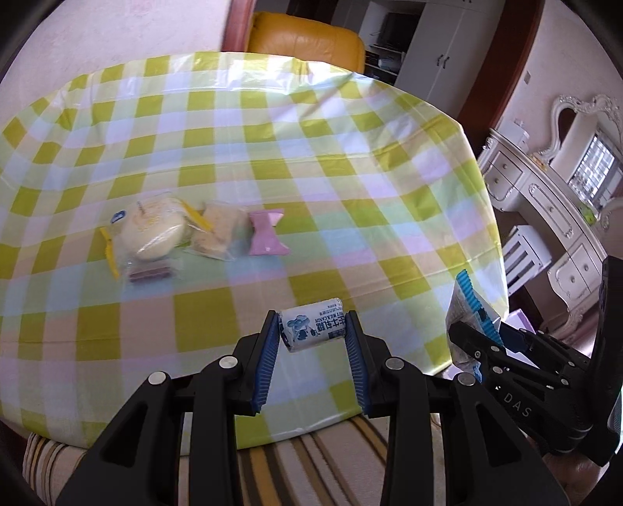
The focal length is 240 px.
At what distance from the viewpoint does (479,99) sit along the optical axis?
98.7cm

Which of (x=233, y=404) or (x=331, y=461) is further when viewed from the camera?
(x=331, y=461)

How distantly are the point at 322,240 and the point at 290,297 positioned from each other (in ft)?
0.280

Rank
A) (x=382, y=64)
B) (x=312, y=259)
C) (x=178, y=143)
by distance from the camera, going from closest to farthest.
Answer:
(x=312, y=259) < (x=178, y=143) < (x=382, y=64)

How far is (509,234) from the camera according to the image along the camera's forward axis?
89.5cm

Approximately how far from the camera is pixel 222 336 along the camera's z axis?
18.1 cm

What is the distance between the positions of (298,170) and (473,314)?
31.1cm

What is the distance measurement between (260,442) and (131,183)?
0.354 m

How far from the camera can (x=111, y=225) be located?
0.555 feet

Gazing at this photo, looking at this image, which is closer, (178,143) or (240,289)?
(240,289)

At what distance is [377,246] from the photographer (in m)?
0.293

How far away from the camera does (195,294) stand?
19.7 centimetres

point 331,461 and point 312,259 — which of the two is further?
point 312,259

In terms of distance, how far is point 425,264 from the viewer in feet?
0.968

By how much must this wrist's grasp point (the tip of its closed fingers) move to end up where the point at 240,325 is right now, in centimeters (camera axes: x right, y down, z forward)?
(-6.1, 2.1, 6.1)

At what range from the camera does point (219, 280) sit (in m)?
0.211

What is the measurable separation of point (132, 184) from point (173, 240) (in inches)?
7.00

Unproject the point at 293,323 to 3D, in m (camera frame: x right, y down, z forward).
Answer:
(-0.009, 0.031, 0.114)

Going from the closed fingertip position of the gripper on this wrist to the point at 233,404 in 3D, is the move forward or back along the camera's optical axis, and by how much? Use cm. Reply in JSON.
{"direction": "back", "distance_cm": 7.0}

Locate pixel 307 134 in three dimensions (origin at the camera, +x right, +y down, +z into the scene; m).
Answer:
(-0.010, -0.235, 0.409)

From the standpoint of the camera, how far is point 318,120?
0.426 m

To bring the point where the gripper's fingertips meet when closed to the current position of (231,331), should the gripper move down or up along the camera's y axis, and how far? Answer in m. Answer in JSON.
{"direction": "down", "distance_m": 0.025}

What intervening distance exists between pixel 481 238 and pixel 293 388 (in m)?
0.343

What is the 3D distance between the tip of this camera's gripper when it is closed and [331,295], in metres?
0.104

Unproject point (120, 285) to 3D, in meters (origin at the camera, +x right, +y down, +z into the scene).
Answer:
(-0.186, 0.026, 0.176)

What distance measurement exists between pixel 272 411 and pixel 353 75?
65.1 cm

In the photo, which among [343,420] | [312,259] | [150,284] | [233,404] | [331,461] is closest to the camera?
[233,404]
